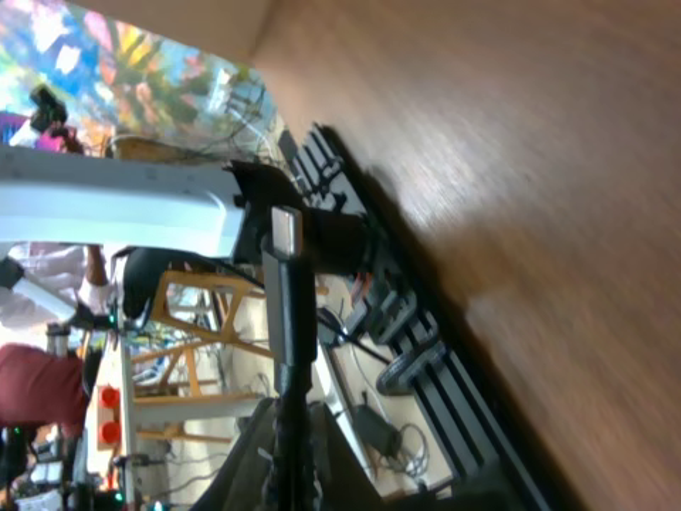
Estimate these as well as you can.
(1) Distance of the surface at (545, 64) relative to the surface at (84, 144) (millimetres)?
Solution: Between the surface at (84, 144) and the surface at (545, 64), the distance is 2540 millimeters.
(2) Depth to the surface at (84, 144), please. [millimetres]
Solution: The estimated depth of the surface at (84, 144) from the camera is 2333 millimeters.
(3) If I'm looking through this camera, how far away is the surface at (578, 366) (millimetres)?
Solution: The surface at (578, 366) sits 306 millimeters from the camera.
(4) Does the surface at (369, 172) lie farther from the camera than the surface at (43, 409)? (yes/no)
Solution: No.
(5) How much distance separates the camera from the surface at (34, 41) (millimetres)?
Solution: From the viewpoint of this photo, the surface at (34, 41) is 1978 millimeters away.
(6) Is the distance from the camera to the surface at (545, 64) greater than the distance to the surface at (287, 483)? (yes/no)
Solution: Yes.
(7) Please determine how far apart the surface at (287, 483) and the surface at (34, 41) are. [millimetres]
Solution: distance from the surface at (287, 483) to the surface at (34, 41) is roughly 2572 millimeters
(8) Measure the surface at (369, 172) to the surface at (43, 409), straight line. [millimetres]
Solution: The segment joining the surface at (369, 172) and the surface at (43, 409) has a length of 2294 millimeters.
